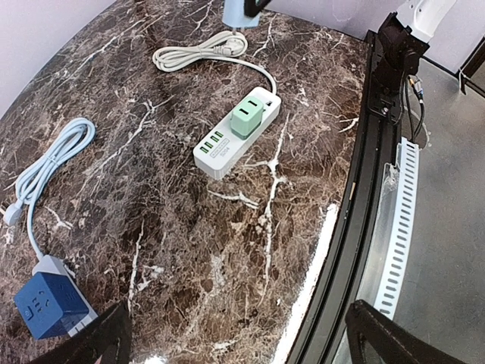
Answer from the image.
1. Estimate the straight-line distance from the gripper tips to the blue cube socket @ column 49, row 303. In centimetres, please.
Around 24.1 cm to the blue cube socket @ column 49, row 303.
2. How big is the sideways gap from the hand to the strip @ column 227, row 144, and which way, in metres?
About 0.015 m to the left.
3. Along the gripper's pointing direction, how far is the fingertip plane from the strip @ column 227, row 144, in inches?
About 10.8 in along the axis.
